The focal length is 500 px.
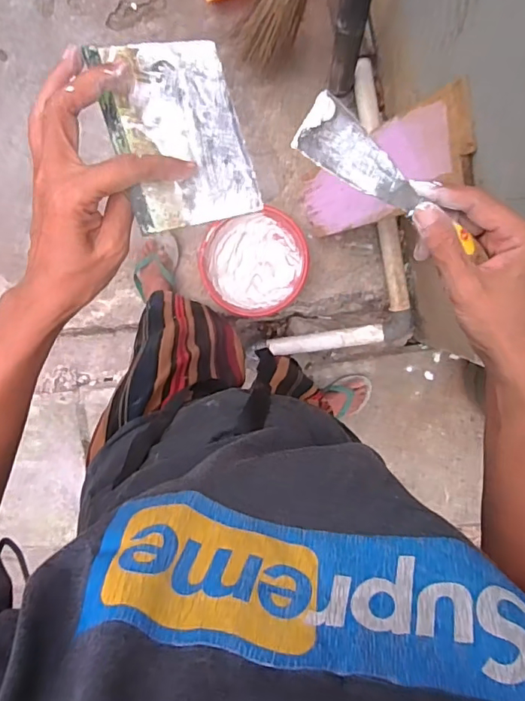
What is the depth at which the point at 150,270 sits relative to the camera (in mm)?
1210

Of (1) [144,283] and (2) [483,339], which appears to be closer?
(2) [483,339]

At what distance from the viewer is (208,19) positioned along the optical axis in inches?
45.76

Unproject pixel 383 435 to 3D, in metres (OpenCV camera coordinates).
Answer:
(0.321, 0.227, 1.339)

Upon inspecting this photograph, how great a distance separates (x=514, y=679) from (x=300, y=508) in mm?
120

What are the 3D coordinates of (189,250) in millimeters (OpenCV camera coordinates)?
(-182, -251, 1246)

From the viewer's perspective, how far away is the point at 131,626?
0.658 feet

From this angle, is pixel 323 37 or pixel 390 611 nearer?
pixel 390 611

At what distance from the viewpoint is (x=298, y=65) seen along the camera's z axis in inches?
45.85

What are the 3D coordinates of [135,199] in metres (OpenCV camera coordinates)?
(-0.079, -0.094, 0.309)

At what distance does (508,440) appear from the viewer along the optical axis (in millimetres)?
350

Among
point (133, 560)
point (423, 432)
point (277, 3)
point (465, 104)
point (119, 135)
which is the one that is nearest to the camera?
point (133, 560)

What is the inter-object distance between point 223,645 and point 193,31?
4.305 feet

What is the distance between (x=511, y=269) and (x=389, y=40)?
0.91 metres

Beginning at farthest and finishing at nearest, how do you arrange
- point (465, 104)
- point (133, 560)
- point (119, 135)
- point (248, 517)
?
point (465, 104)
point (119, 135)
point (248, 517)
point (133, 560)

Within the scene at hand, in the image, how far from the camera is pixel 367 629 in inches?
8.89

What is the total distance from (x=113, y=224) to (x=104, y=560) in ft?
0.64

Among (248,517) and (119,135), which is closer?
(248,517)

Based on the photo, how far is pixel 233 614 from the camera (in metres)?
0.22

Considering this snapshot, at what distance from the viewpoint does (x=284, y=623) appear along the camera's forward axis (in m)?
0.23

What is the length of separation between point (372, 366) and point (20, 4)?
123.6cm

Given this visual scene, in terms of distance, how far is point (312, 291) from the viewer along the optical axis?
1268 millimetres

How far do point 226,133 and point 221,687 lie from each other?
0.31 metres
